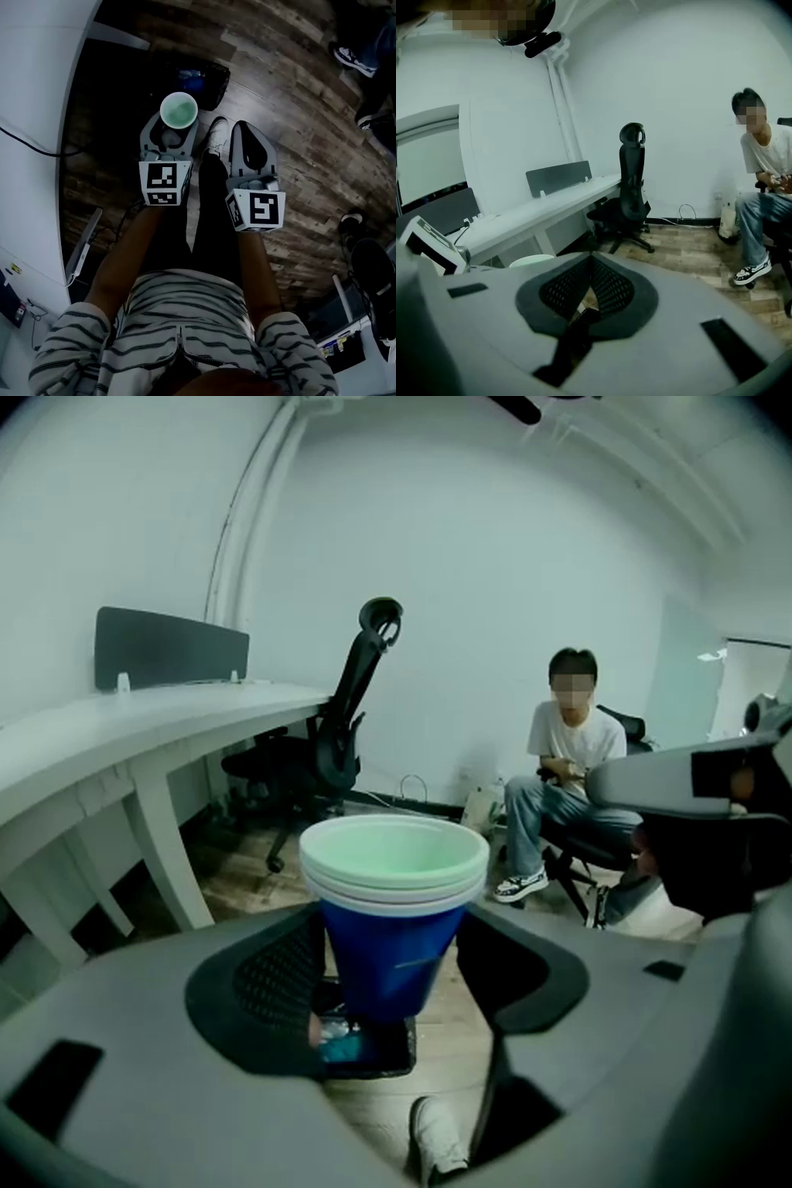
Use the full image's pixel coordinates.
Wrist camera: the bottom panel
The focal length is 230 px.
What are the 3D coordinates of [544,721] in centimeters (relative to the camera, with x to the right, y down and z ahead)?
(68.8, -32.4, 95.1)

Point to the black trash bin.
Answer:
(363, 1044)

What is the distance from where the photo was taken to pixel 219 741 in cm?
33.6

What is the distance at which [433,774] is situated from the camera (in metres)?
1.599

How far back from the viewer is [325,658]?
121.5 cm

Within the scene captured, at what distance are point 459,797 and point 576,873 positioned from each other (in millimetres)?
910

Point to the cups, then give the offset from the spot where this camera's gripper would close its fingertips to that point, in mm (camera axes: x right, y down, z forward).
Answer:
(394, 906), offset (-7, -23, -53)

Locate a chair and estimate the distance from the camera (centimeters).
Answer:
(583, 843), 83.0 centimeters

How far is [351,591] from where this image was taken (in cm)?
106.2

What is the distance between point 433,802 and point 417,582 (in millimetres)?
1428

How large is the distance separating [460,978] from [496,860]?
818 millimetres

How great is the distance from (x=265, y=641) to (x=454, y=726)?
1267 mm

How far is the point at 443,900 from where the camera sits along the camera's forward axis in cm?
6.2

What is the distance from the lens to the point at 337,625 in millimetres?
1141

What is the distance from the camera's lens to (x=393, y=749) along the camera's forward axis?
4.963 feet

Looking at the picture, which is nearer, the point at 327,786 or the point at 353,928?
the point at 353,928

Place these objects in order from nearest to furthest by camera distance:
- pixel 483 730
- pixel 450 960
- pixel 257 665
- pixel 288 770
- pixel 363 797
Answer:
pixel 450 960, pixel 288 770, pixel 257 665, pixel 483 730, pixel 363 797

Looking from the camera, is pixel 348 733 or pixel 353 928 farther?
pixel 348 733

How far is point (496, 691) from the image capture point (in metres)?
1.377

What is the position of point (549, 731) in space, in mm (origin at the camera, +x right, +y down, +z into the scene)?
(703, -272, 943)
